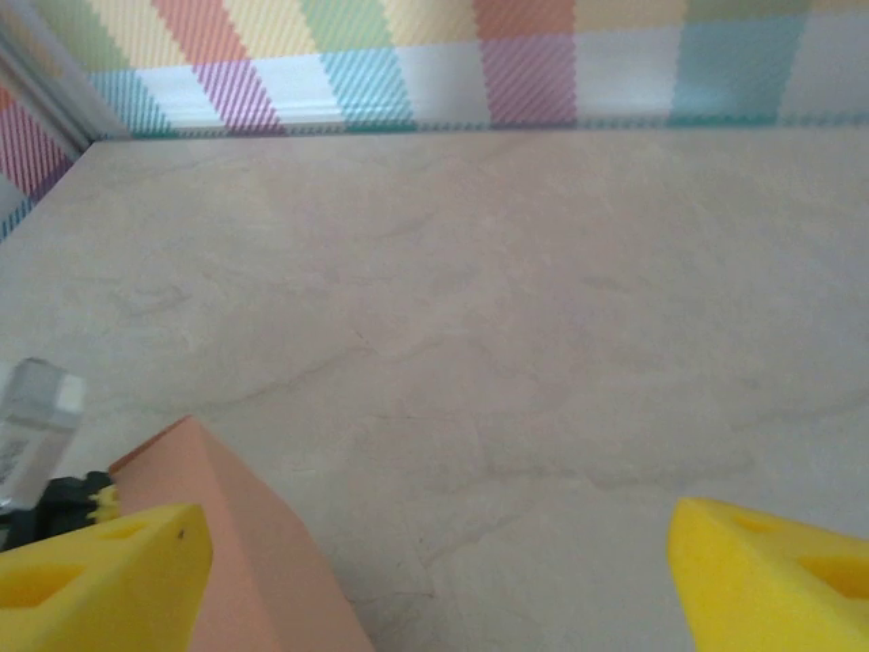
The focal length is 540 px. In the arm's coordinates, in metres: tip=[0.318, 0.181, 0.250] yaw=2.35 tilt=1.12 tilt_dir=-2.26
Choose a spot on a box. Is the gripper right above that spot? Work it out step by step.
Box: pixel (232, 545)
Going straight down, the gripper lands: below the image
Gap right in the image: about -0.091 m
Gap up in the image: about 0.025 m
Image right, in the arm's axes = (cos(yaw), sin(yaw)) = (cos(2.35), sin(2.35)) = (-0.703, 0.711)
Image up, in the arm's axes = (-sin(yaw), cos(yaw)) = (-0.711, -0.703)
Move = gap right * image right + gap up * image up = -0.091 * (-0.703, 0.711) + 0.025 * (-0.711, -0.703) = (0.046, -0.082) m
Goal = tip + move = (0.318, 0.181) + (0.046, -0.082) = (0.364, 0.099) m
Length of the move = sqrt(0.046^2 + (-0.082)^2) = 0.094 m
Lined up (within 0.02 m)? 0.094 >= 0.02, so no
